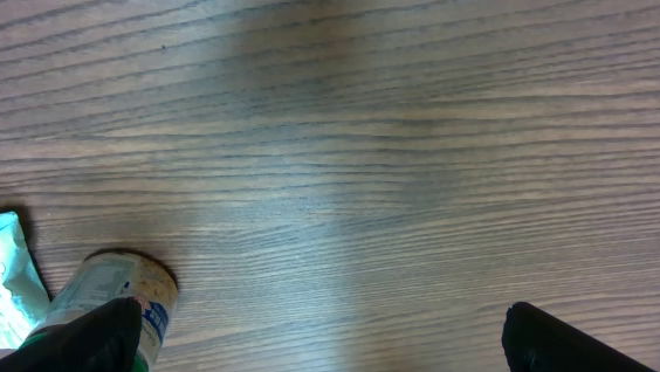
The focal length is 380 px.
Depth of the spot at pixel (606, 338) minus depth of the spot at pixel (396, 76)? 4.6 inches.
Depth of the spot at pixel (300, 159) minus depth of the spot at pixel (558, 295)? -2.6 inches.
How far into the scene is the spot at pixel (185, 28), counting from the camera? 6.9 inches, roughly.
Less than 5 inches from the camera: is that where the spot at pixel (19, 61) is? no
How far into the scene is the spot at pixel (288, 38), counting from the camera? Maybe 7.0 inches.
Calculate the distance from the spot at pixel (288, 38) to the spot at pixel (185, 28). They're about 1.9 inches apart.
